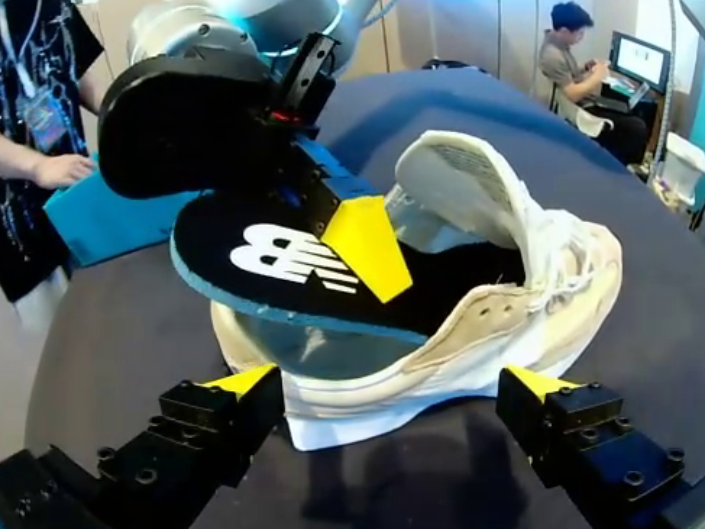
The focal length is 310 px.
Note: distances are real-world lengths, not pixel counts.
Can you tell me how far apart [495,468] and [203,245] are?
0.644 feet

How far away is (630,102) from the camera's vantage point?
3.541ft

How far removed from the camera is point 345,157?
43.8cm

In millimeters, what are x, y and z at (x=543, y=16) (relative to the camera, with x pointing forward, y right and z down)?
(1232, 1211, -1673)

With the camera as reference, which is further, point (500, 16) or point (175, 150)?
point (500, 16)

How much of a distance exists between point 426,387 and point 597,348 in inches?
6.33

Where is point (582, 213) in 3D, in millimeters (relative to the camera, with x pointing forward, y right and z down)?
(276, 262, -57)

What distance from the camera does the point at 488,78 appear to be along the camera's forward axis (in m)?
0.684

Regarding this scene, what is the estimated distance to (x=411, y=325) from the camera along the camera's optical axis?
11.2cm

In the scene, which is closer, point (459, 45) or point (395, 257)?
point (395, 257)

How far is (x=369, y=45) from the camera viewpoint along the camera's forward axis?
1788mm

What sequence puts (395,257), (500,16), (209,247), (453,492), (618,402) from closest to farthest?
(618,402), (209,247), (395,257), (453,492), (500,16)

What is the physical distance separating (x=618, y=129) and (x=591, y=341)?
186.9cm

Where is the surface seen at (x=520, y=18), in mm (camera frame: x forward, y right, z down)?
(1310, 1055, -1654)

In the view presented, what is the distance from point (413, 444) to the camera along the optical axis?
169 mm

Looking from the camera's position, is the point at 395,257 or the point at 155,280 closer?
the point at 395,257

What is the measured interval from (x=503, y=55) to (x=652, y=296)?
2152 mm

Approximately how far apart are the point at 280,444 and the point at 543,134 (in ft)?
1.858

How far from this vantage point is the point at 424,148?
0.118 metres

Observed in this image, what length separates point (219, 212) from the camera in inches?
4.39

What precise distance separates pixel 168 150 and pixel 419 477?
0.223 meters

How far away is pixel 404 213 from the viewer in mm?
156

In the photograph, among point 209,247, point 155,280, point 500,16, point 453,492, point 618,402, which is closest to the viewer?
point 618,402
